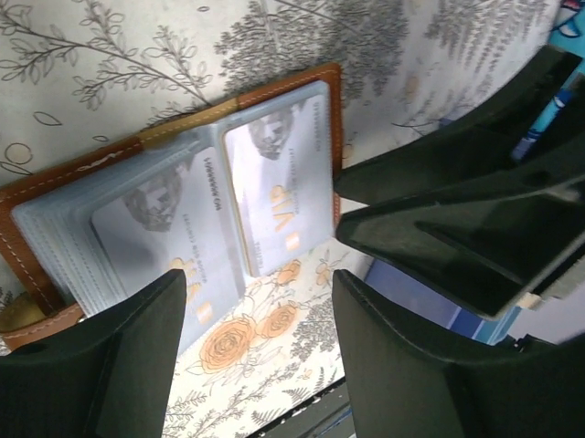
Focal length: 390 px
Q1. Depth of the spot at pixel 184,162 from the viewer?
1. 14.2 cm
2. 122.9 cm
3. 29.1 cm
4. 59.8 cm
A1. 1

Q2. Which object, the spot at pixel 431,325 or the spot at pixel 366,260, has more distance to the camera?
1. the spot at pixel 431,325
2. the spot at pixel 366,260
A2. 2

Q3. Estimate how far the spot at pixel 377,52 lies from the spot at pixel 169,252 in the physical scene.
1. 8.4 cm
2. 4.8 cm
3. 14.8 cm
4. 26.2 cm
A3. 3

